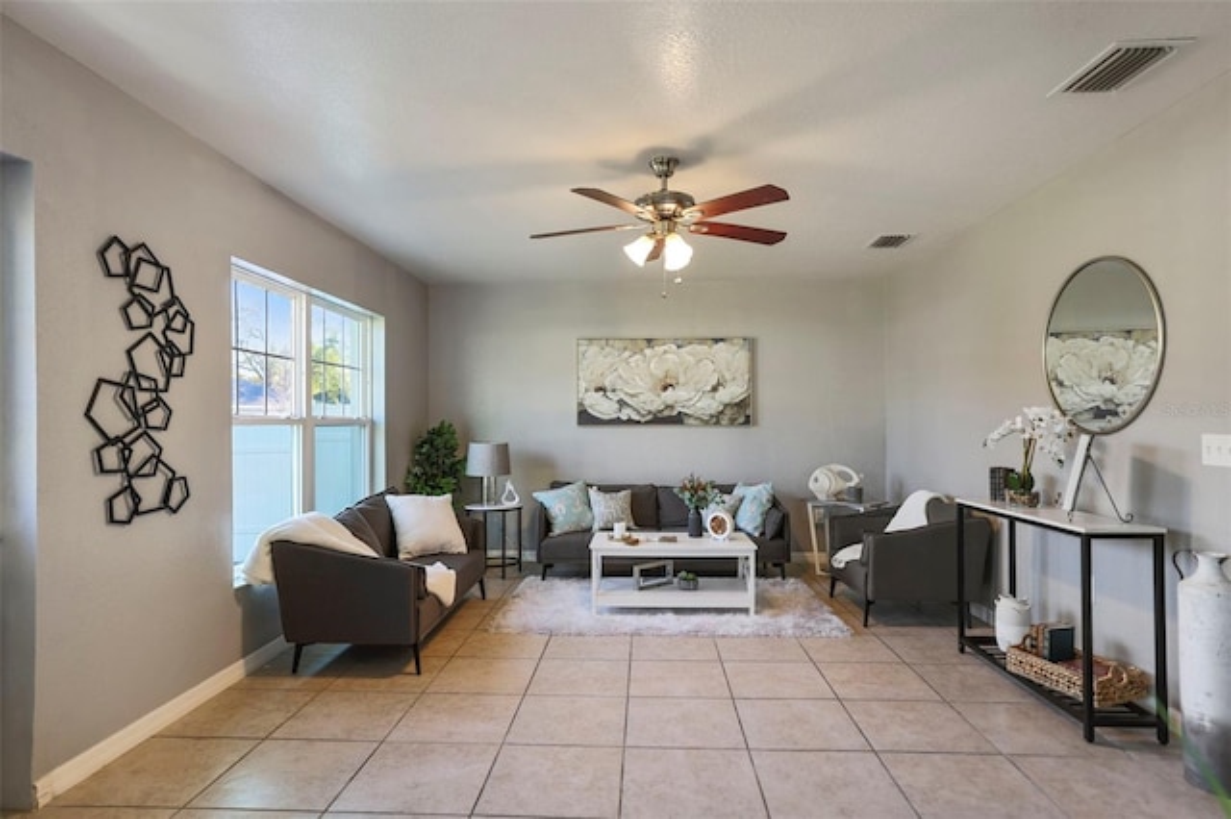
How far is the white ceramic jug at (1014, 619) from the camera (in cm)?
355.5
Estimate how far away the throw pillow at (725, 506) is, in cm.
573.8
